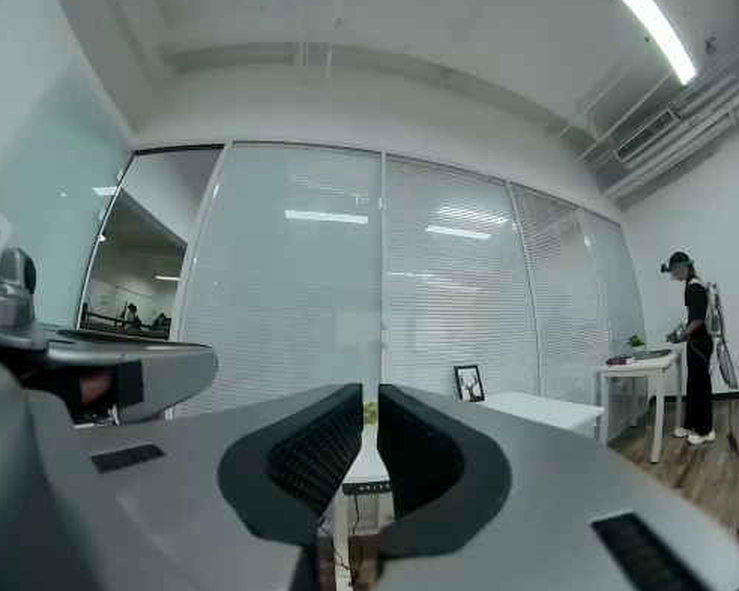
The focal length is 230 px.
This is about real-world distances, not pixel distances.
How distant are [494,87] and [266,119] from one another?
2398 millimetres

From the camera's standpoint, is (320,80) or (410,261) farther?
(320,80)

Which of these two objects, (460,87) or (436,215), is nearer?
(436,215)

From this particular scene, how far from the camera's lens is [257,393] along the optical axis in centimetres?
106.3

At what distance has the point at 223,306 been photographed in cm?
112.6

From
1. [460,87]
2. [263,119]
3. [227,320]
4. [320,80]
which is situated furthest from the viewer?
[460,87]

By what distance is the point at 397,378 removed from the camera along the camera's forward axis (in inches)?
46.57

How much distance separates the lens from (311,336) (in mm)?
1165

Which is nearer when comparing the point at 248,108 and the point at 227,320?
the point at 227,320

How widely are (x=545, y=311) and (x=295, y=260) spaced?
176.5cm

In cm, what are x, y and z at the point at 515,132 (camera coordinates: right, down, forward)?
(162.3, -176.5, 186.3)

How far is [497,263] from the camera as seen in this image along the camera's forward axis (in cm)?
144.2

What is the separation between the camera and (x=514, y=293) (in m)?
1.414

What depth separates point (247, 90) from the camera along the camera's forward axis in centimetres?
146.4

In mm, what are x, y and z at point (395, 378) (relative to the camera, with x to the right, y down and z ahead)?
(140, 448, 1181)

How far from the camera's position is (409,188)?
57.61 inches

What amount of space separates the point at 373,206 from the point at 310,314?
0.783 meters

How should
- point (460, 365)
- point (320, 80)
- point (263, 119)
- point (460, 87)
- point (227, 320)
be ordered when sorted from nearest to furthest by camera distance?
point (227, 320) → point (460, 365) → point (263, 119) → point (320, 80) → point (460, 87)

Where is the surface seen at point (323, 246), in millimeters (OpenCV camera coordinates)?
(-267, -283, 1280)

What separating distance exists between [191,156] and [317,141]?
117.9cm

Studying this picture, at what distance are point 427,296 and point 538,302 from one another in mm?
900

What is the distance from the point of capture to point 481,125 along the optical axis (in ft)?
5.851

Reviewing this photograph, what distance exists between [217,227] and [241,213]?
173mm
